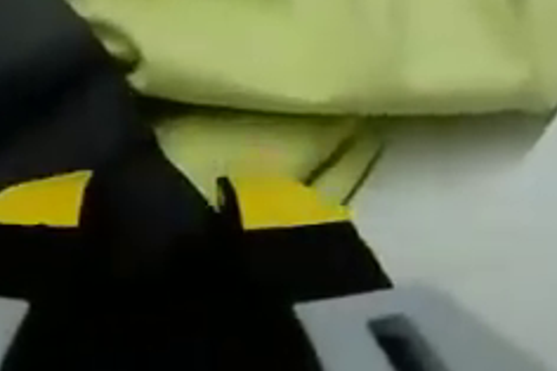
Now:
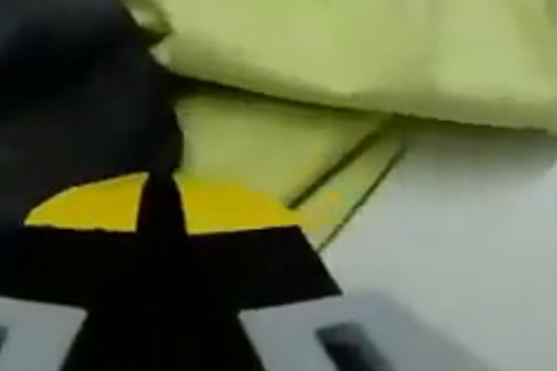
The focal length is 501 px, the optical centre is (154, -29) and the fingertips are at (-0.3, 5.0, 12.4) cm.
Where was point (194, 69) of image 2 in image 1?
[169, 92]
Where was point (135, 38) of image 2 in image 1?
[109, 68]
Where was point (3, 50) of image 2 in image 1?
out of view
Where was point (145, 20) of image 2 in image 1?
[117, 50]
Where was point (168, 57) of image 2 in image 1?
[144, 83]
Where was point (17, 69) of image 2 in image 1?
out of view
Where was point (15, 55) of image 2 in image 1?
out of view
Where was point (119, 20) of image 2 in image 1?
[92, 52]
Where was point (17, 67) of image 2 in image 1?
out of view
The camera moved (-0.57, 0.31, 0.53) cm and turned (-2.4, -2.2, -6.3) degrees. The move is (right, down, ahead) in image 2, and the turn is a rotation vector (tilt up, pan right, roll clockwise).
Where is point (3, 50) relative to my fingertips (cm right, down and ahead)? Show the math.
Same point in image 1: out of view, so can't triangulate
Estimated depth ≈ 14.2 cm
Right of the camera ≈ -4.5 cm
Down from the camera ≈ 2.3 cm
Offset = (right, down, depth) − fingertips = (-4.5, 2.3, 14.2) − (-0.3, 5.0, 12.4) = (-4.2, -2.7, 1.8) cm
Between the fingers? no
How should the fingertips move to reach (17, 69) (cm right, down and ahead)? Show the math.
Same point in image 1: out of view, so can't triangulate
Estimated depth ≈ 14.1 cm
Right of the camera ≈ -4.0 cm
Down from the camera ≈ 2.9 cm
Offset = (right, down, depth) − fingertips = (-4.0, 2.9, 14.1) − (-0.3, 5.0, 12.4) = (-3.7, -2.1, 1.7) cm
Between the fingers? no
